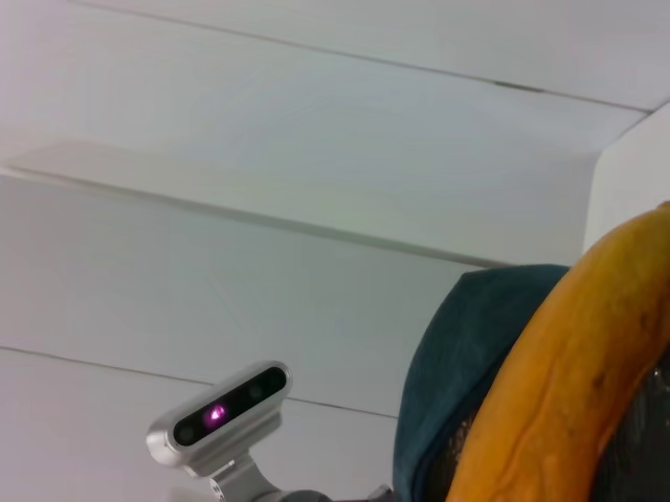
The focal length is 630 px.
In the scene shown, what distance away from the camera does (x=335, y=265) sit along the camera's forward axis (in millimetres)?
1351

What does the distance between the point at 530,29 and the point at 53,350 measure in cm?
119.5

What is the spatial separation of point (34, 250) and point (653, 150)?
1.197 metres

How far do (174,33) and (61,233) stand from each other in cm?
89.3

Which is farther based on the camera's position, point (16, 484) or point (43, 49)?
point (16, 484)

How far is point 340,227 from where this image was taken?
4.299 ft

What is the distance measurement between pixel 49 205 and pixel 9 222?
0.089 metres

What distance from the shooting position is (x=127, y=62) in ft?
2.114

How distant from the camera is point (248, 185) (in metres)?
1.080

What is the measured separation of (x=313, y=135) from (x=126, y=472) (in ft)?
3.100

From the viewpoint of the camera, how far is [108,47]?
0.620 m

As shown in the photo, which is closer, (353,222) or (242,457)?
(242,457)

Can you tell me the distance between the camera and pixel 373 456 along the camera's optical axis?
1.356 m

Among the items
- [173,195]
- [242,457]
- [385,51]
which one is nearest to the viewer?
[242,457]

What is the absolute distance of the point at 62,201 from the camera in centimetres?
133.8

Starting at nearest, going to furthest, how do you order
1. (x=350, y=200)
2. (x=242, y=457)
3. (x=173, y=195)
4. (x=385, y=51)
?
(x=242, y=457) → (x=385, y=51) → (x=350, y=200) → (x=173, y=195)

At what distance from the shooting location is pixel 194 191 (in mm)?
1230

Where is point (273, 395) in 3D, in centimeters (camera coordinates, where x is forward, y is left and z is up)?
(40.5, 4.4, -9.1)

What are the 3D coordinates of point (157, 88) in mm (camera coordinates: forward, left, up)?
(694, 201, 180)

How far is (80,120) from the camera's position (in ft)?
2.767

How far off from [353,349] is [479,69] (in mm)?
888

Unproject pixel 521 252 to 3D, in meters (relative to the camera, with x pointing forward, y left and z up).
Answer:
(1.153, -0.326, 0.002)

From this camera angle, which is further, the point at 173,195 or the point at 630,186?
the point at 173,195
